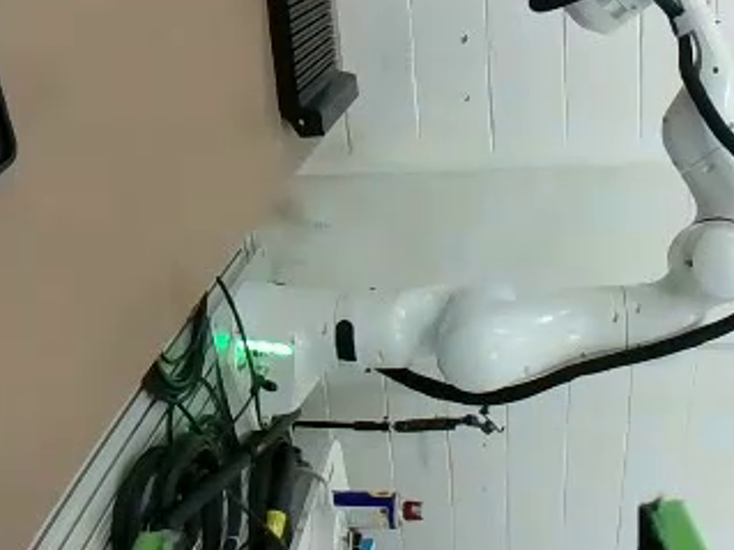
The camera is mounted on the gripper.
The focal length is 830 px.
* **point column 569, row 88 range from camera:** 202.1 centimeters
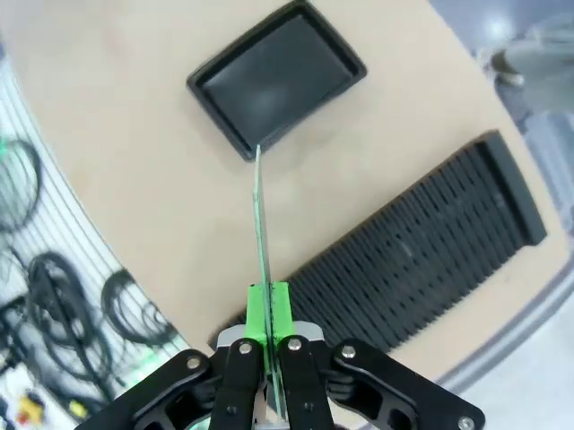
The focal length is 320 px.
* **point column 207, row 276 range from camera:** 44.4 centimeters
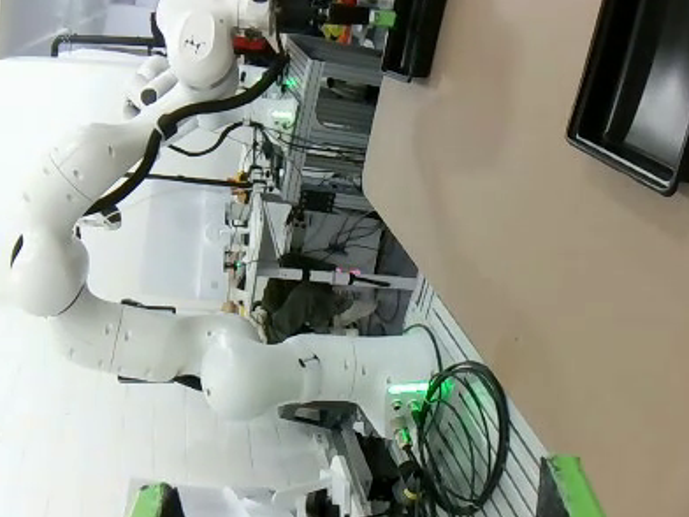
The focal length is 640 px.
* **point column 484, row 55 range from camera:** 70.2 centimeters
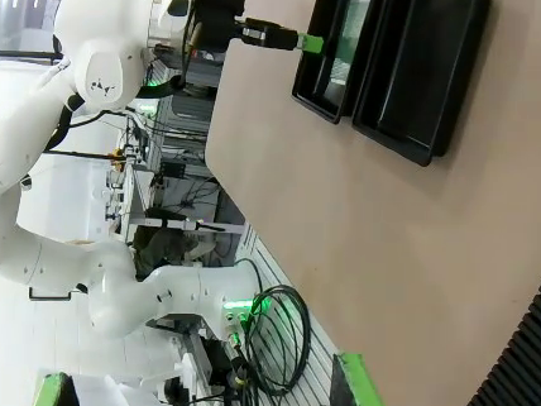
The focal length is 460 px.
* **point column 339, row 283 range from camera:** 54.7 centimeters
